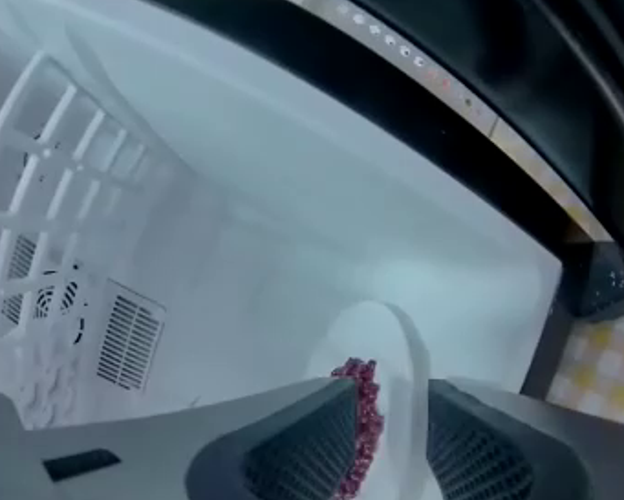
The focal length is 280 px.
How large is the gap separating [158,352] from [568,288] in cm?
31.6

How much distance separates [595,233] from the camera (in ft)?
0.213

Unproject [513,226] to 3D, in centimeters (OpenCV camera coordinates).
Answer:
(6.5, -0.8, 7.4)

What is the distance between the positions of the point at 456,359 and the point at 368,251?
10.7 cm

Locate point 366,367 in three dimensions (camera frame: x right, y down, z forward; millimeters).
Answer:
(28, 66, 146)

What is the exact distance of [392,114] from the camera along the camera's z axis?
0.065 m

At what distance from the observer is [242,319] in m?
0.264

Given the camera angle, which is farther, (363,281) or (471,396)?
(363,281)

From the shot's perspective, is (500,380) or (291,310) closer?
(500,380)

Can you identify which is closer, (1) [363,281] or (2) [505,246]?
(2) [505,246]

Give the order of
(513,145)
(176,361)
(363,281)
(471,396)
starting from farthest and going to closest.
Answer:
1. (176,361)
2. (363,281)
3. (471,396)
4. (513,145)

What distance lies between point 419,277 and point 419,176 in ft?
0.268

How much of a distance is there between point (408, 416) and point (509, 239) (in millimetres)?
84

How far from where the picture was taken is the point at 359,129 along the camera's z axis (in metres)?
0.068

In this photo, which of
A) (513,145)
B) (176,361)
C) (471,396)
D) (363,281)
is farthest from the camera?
(176,361)

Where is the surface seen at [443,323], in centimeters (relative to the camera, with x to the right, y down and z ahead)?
(5.9, 3.4, 11.4)

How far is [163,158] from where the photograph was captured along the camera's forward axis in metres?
0.244

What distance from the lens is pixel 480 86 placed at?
1.81 inches

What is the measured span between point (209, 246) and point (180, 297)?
55 mm

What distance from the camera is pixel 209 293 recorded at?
0.857ft

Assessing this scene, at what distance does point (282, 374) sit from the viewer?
0.869 feet

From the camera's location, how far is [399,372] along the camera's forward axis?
119mm
